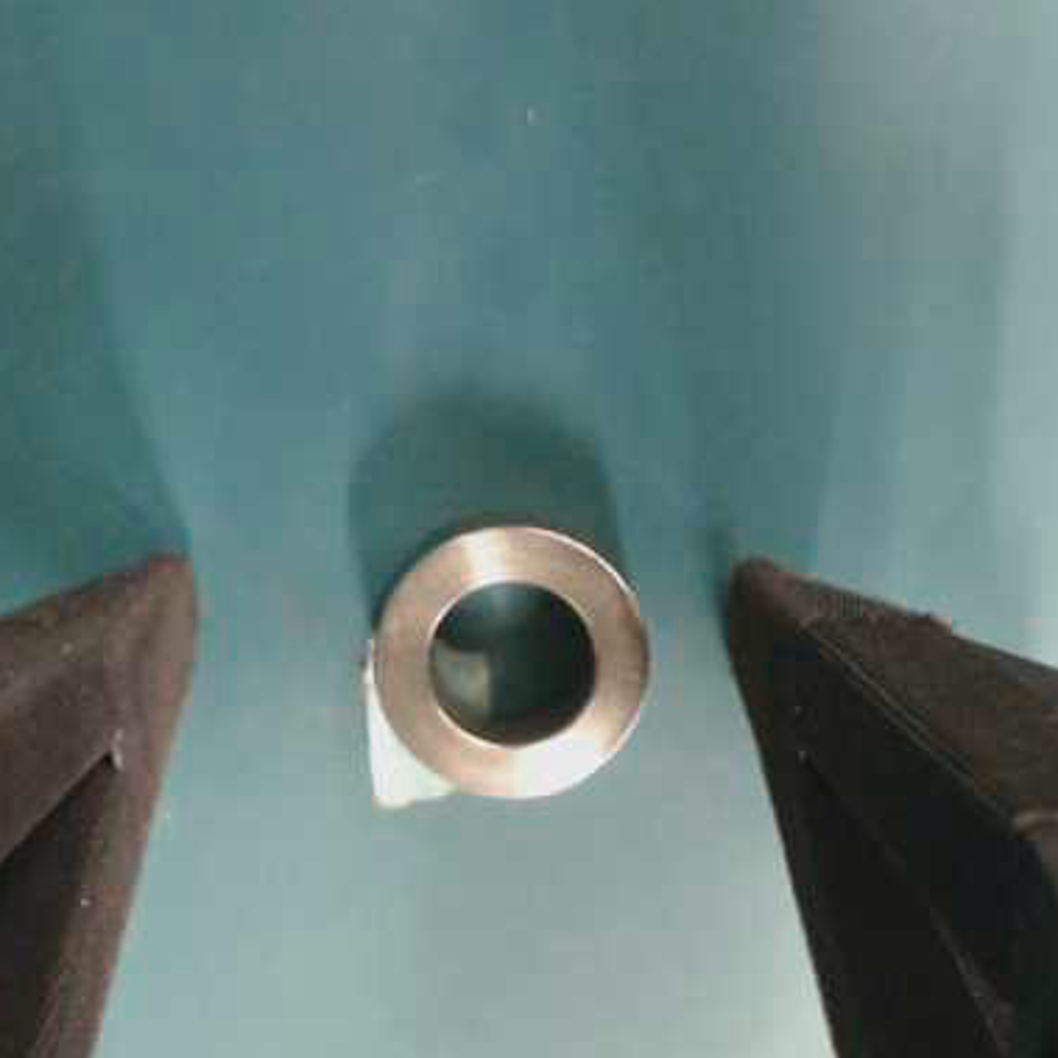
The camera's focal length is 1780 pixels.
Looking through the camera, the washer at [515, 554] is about 0.148 m away.
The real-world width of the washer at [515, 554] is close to 0.024 m.
